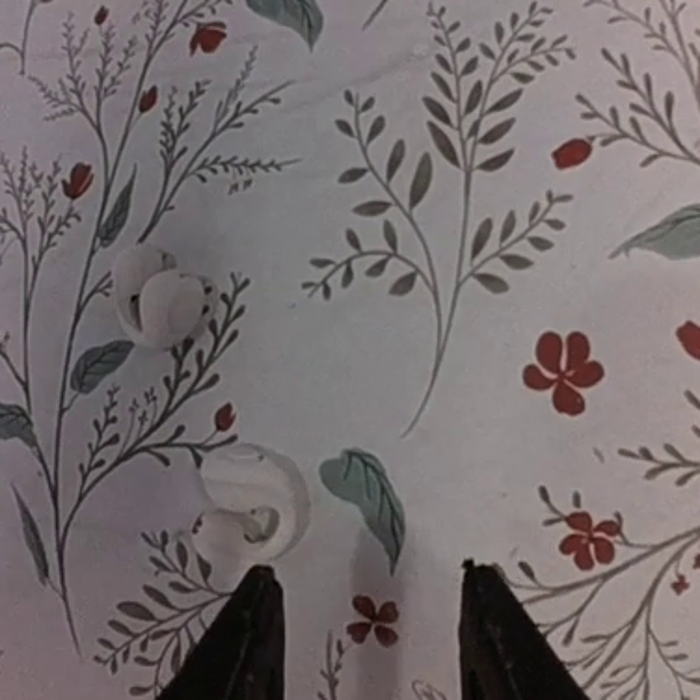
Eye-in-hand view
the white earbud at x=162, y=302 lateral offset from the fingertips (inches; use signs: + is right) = -1.9
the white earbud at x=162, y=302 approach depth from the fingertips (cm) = 6.2
